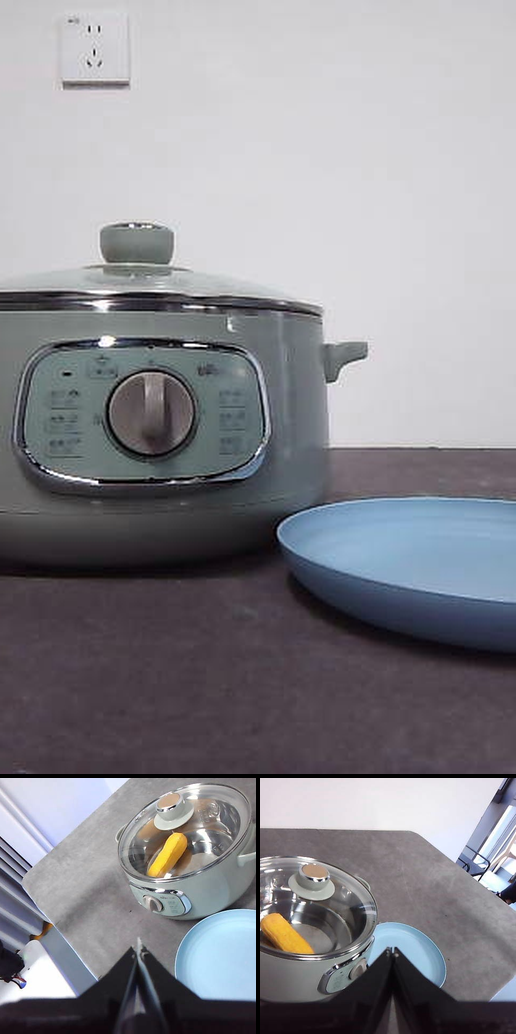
**wrist view, fingers at the plate at x=240, y=962, up or down?**
down

**How far is it, along the gripper's heading, from the fingertips to the plate at x=240, y=962 in cm? No need to be exact.**
21cm

**In which lateral direction, left or right, does the plate at x=240, y=962 sit relative to the gripper?**
right

